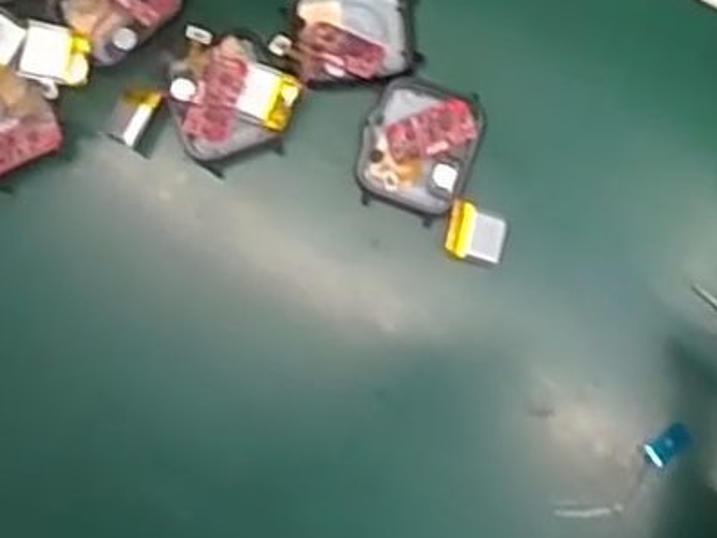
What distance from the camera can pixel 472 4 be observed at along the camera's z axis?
64.7cm

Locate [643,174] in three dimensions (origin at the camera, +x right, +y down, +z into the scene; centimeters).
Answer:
(17.5, -5.8, 66.2)

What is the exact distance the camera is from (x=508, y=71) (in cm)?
66.0

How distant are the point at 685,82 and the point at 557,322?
0.560ft

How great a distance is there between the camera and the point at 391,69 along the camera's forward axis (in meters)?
0.377

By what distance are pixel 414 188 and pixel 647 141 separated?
32.4cm

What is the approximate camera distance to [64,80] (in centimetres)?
37.4

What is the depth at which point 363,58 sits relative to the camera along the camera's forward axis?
0.374 m

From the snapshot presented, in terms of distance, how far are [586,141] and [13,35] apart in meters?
0.388

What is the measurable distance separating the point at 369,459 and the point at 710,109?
0.353m

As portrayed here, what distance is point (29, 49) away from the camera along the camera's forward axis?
37.6 cm

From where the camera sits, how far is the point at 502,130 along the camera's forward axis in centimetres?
67.5

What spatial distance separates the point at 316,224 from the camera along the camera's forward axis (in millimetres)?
397

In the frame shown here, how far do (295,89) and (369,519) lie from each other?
153mm

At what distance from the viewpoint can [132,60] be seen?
1.262 ft

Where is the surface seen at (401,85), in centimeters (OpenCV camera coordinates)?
(1.5, -6.4, 37.6)

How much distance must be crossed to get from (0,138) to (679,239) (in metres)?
0.426

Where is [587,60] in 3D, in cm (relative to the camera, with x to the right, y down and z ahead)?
(14.0, -12.7, 65.1)
